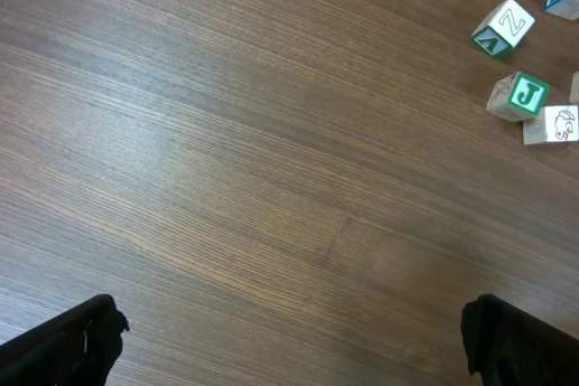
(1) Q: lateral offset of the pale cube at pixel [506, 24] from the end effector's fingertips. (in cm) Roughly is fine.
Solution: 18 centimeters right
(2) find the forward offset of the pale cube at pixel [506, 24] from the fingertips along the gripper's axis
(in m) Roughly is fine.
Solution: 0.26 meters
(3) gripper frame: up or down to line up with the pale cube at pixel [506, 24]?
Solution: up
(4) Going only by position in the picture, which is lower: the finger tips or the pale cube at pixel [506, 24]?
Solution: the finger tips
